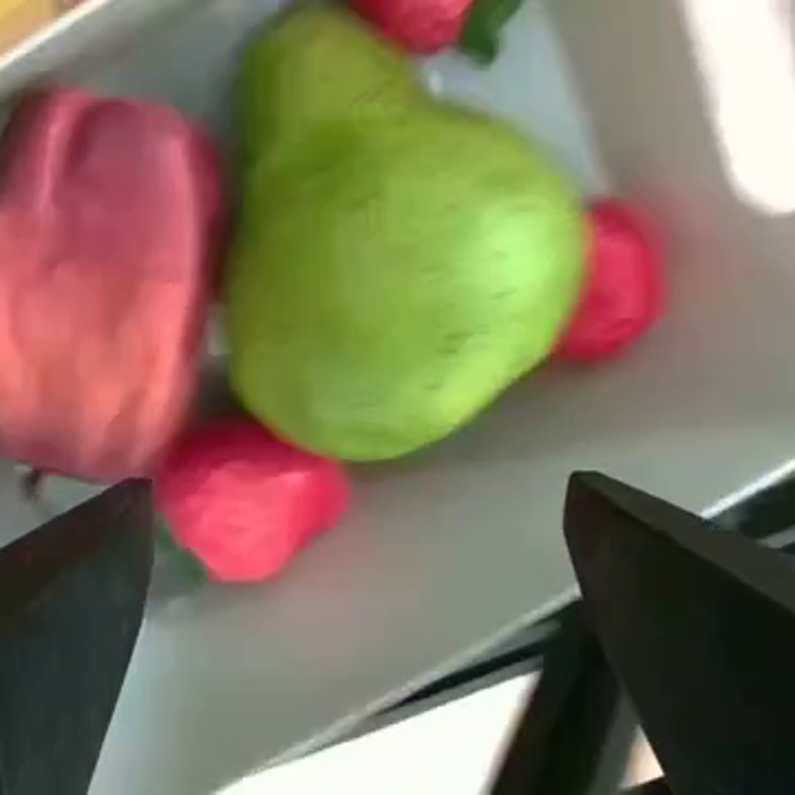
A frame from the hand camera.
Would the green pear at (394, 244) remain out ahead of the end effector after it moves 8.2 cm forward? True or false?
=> false
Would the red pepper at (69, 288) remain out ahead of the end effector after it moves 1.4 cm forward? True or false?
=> true
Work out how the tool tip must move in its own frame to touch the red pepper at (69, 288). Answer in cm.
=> left: 5.3 cm; up: 2.8 cm; forward: 3.1 cm
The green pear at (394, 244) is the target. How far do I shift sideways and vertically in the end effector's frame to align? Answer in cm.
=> right: 0.4 cm; up: 3.6 cm
